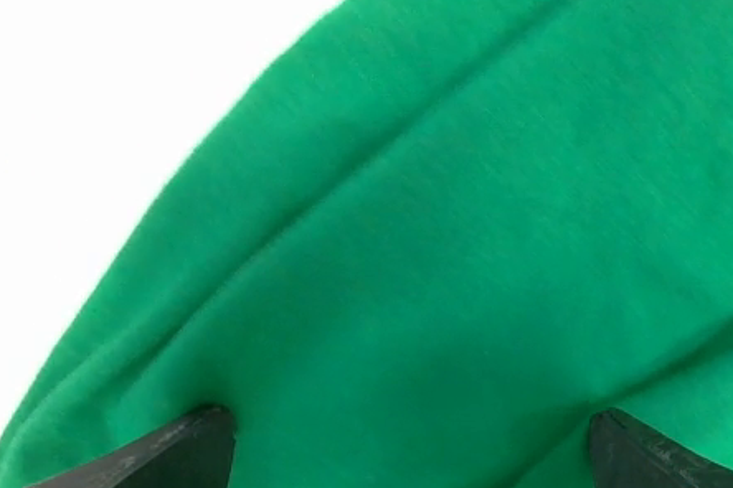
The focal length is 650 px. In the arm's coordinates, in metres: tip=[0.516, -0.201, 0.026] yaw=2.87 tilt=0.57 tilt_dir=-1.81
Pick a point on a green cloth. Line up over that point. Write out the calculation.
Green cloth: at (560, 178)
Where the gripper would land: (410, 405)
Offset right in the image ≈ 0.032 m
Offset up in the image ≈ 0.052 m
Image right, in the arm's axes = (cos(yaw), sin(yaw)) = (cos(2.87), sin(2.87)) = (-0.963, 0.268)
Image up, in the arm's axes = (-sin(yaw), cos(yaw)) = (-0.268, -0.963)
Move = offset right × image right + offset up × image up = 0.032 × (-0.963, 0.268) + 0.052 × (-0.268, -0.963) = (-0.045, -0.041) m
New position = tip + move = (0.516, -0.201) + (-0.045, -0.041) = (0.471, -0.242) m
Length of the move = √((-0.045)² + (-0.041)²) = 0.061 m
Lined up already (within 0.02 m)? 0.061 ≥ 0.02, so no
